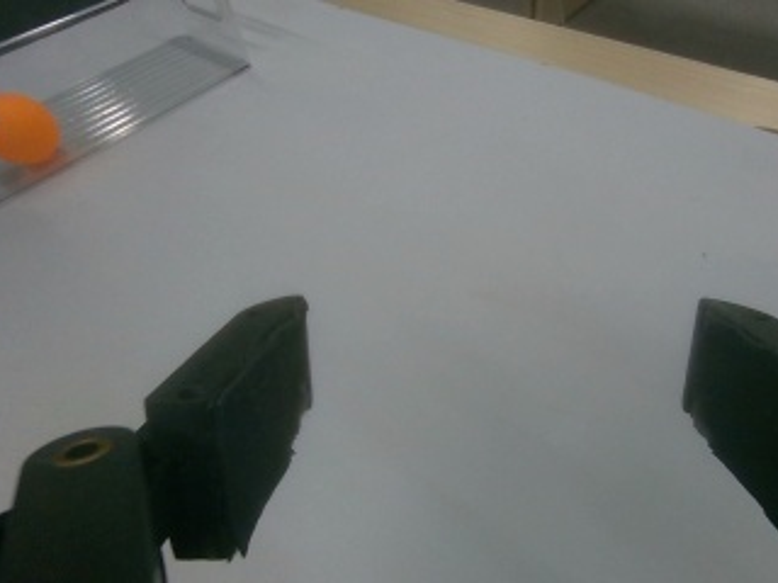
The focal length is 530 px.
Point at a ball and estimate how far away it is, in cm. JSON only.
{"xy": [13, 127], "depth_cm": 29.8}
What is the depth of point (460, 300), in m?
0.241
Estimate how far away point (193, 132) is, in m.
0.342
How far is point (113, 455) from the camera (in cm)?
6.1
